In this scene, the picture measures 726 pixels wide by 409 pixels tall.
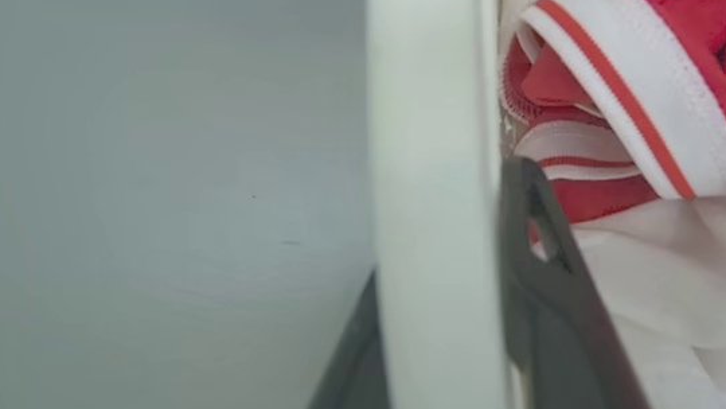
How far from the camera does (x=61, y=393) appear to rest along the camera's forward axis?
220 millimetres

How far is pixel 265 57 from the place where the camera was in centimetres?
22.0

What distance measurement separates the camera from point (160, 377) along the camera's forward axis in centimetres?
21.7

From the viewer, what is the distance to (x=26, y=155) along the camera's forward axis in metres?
0.225

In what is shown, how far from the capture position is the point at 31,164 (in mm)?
224

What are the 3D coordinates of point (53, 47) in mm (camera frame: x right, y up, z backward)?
(-99, 51, -226)

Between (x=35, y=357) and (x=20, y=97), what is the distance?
0.269 ft

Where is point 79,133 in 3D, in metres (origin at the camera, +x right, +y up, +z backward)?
(-0.089, 0.023, -0.224)

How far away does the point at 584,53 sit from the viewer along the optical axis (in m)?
0.115

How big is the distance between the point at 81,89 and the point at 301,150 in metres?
0.074

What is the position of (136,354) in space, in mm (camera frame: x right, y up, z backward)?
(-68, -46, -218)

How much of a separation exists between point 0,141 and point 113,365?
80 millimetres

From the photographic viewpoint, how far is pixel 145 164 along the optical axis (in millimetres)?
222

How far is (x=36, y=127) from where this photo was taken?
0.739 ft

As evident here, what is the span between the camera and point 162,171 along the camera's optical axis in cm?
22.1

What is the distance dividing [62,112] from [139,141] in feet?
0.087
